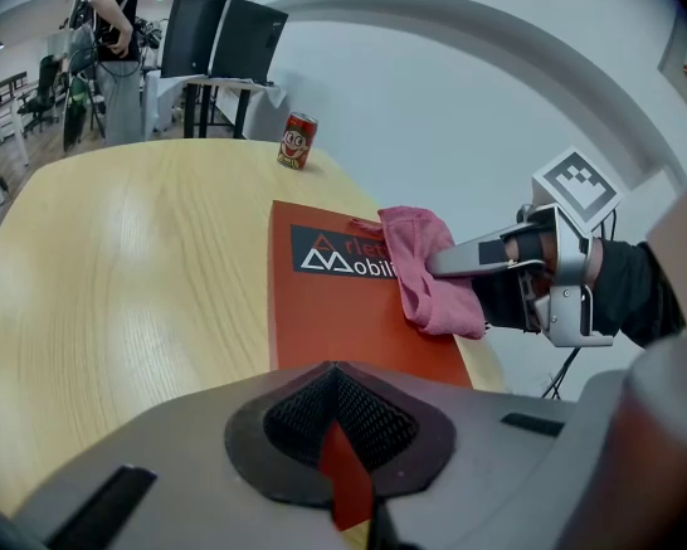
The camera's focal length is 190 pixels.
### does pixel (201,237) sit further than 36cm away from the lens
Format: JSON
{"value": false}

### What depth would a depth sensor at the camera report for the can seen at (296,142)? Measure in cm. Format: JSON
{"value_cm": 26.3}

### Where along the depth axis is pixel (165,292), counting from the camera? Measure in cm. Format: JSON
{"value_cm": 10.9}

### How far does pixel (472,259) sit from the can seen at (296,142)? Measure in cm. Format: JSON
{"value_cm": 29.8}

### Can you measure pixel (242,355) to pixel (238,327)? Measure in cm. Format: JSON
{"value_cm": 2.0}

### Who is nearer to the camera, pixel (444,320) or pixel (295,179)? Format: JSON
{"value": "pixel (444,320)"}

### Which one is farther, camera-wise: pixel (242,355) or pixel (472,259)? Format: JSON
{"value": "pixel (472,259)"}

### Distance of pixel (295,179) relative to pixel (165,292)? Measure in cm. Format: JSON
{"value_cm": 24.6}

